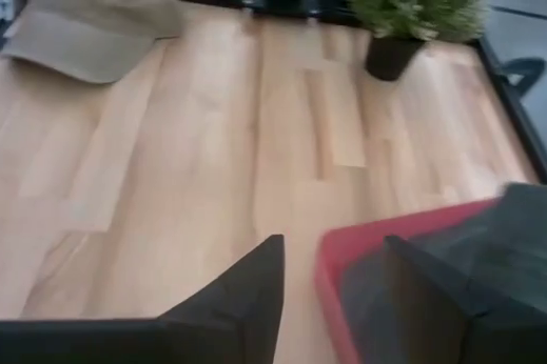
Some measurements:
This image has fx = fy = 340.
Question: If the red bin at pixel <392, 227> were pushed directly away from the centre of the photo, which way would it move in the image, left or right?
Answer: right

Question: If I poke the dark hat at pixel <532, 237> on its right side, will it slide toward the centre of the photo?
Answer: yes

Question: With the camera held level facing south, which way from centre lies the dark hat at pixel <532, 237>, west or east?
Answer: west

